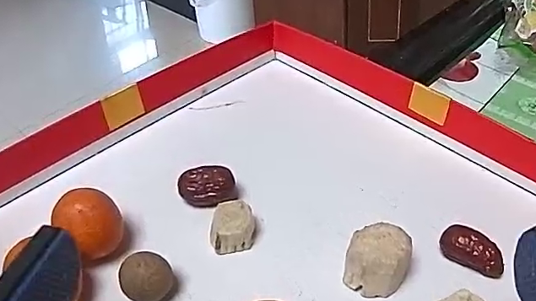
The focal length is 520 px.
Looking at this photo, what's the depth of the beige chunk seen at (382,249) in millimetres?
199mm
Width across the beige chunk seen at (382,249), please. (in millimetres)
26mm
